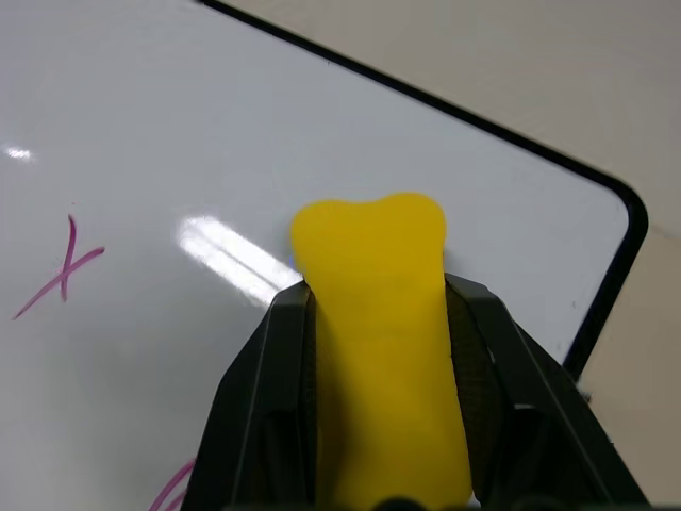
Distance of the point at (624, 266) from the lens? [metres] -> 0.112 meters.
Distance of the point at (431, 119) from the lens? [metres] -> 0.134 meters.
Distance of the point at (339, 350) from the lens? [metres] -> 0.089 meters.
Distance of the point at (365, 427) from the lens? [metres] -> 0.083 meters.
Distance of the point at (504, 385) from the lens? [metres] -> 0.063 meters.
